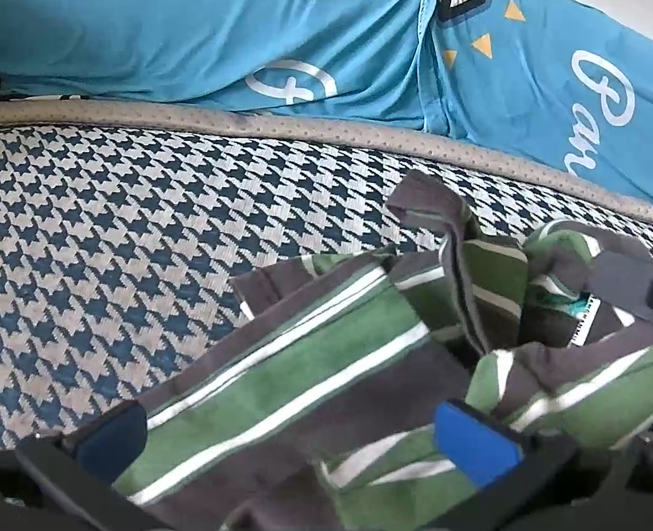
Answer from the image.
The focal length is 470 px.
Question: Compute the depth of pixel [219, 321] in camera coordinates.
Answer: about 23.4 cm

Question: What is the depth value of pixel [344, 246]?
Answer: about 28.2 cm

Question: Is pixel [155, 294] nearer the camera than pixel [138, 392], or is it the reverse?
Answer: pixel [138, 392]

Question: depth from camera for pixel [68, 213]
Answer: about 26.8 cm

